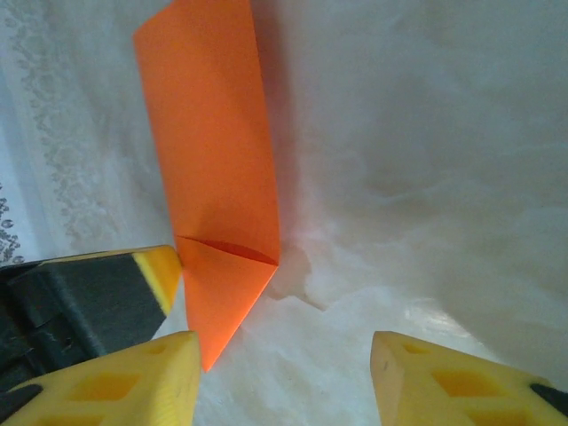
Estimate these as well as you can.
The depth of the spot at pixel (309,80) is 4 inches.
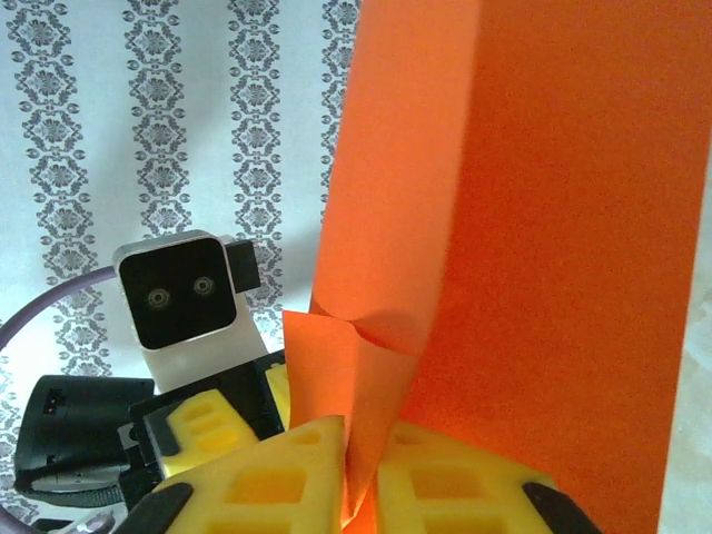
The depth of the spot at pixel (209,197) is 26 inches.
